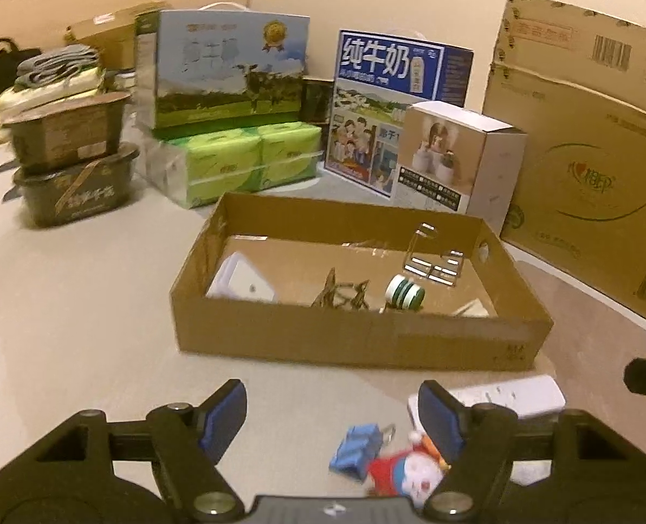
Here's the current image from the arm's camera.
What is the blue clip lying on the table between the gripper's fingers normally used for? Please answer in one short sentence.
It is normally used for holding sheets of paper or similar items together.

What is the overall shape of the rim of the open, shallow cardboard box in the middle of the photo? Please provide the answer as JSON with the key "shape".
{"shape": "rectangular"}

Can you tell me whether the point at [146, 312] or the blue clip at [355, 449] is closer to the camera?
blue clip at [355, 449]

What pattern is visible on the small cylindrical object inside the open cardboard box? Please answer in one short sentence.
It has green and white bands.

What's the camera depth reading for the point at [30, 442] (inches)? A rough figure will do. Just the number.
9

